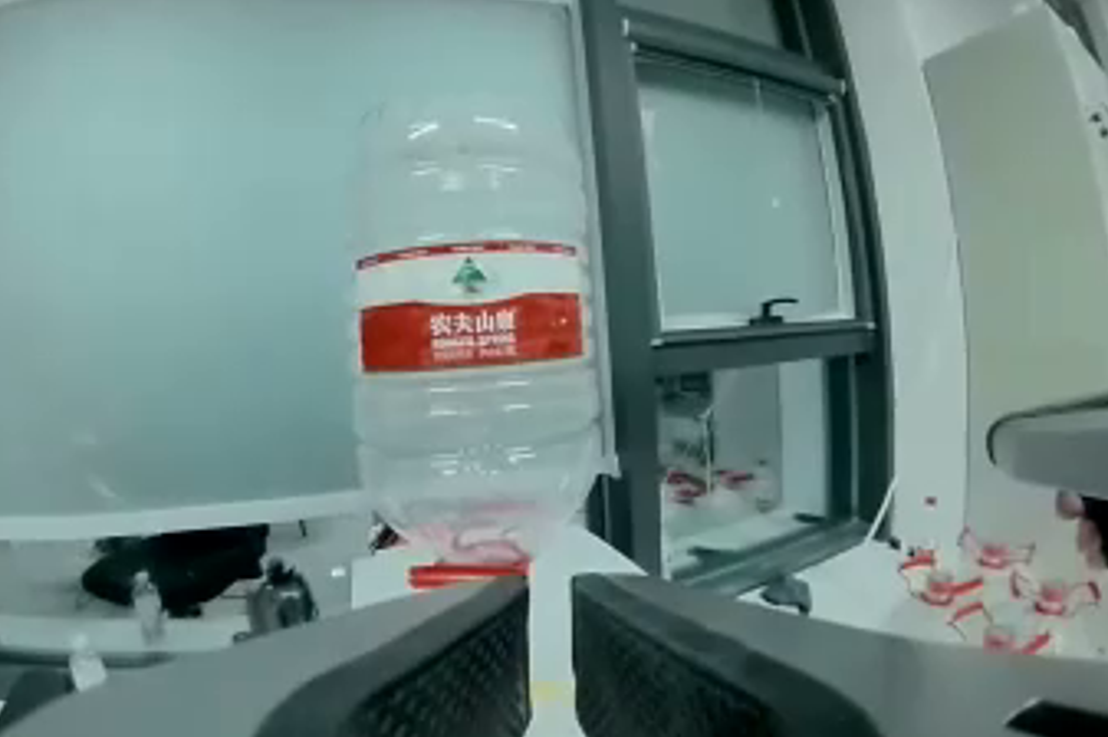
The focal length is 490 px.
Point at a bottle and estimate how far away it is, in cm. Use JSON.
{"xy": [481, 389], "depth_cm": 38.2}
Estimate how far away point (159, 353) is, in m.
0.819
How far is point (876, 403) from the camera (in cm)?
136.6
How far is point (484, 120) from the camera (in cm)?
40.1
